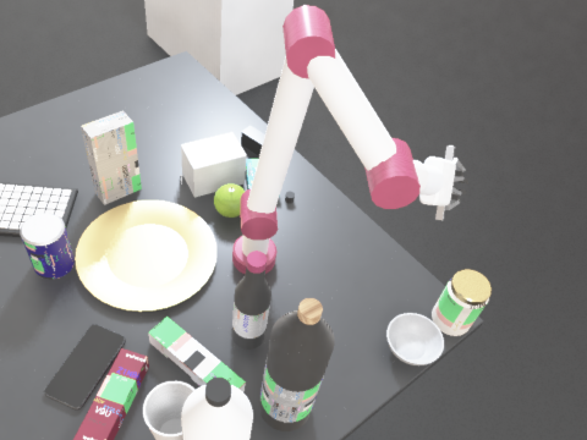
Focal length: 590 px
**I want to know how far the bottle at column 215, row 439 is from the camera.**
0.678 m

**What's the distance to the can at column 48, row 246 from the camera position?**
1.004 m

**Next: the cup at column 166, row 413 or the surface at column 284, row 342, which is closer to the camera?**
The surface at column 284, row 342

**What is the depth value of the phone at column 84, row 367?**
0.967 m

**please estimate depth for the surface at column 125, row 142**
1.129 m

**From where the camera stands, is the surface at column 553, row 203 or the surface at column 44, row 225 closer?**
The surface at column 44, row 225

